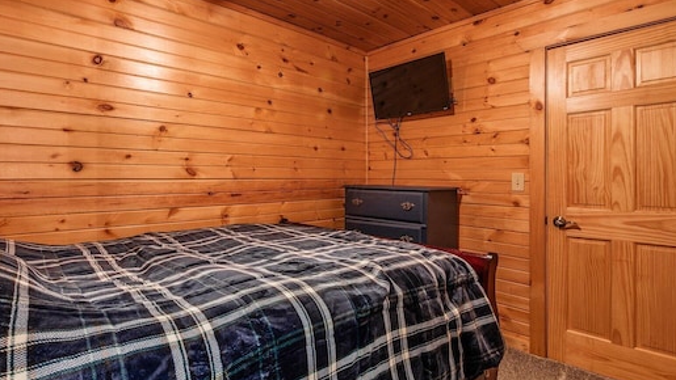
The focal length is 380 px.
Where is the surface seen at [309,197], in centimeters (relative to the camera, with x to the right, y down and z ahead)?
(-25, 6, 310)

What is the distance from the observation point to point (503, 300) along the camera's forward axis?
109 inches

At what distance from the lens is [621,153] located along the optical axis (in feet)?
7.46

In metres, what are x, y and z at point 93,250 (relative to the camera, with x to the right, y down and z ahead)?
(-1.08, 0.27, 1.61)

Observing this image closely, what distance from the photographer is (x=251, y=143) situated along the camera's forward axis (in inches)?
106

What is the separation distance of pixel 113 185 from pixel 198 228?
55 centimetres

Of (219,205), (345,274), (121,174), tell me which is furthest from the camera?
(219,205)

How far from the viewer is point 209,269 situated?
1.26 meters

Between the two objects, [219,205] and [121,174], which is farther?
[219,205]

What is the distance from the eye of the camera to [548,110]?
252 centimetres

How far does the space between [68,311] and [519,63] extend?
282 centimetres

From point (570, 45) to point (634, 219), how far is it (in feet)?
3.63

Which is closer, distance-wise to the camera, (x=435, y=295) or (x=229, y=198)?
(x=435, y=295)

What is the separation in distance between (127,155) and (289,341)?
1695 mm

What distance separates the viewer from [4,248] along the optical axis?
134cm

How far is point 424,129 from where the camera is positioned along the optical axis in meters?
3.16

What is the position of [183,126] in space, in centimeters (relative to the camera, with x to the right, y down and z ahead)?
(-98, -40, 234)

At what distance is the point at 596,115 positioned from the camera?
7.72 feet

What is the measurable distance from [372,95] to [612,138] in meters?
1.76

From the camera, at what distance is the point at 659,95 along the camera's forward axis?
215cm

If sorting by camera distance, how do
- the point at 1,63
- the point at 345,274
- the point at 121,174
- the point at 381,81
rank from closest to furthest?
the point at 345,274
the point at 1,63
the point at 121,174
the point at 381,81

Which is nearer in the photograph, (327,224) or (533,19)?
(533,19)

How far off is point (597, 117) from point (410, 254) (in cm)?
167
